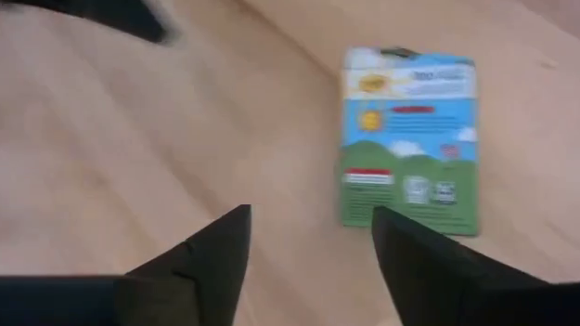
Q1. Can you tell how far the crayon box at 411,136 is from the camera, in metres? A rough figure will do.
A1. approx. 0.17m

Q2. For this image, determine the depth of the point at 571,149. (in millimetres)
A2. approx. 173mm

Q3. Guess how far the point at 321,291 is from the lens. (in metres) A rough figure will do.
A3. approx. 0.19m

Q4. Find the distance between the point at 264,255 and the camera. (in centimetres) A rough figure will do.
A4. approx. 21cm

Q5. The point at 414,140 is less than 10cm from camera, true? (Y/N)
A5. N

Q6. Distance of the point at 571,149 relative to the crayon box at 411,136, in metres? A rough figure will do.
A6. approx. 0.09m

